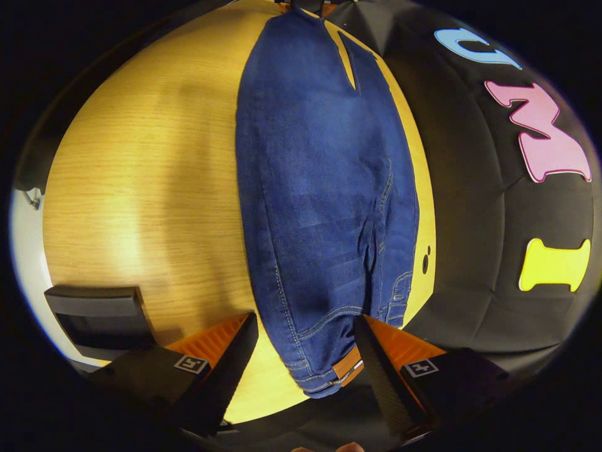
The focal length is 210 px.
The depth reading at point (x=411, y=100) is 46 cm.
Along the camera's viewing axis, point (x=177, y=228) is 10 cm out.
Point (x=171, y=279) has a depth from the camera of 10 cm.
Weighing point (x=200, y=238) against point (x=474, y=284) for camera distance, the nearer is point (x=200, y=238).
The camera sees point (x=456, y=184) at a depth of 43 cm.
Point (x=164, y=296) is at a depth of 9 cm.
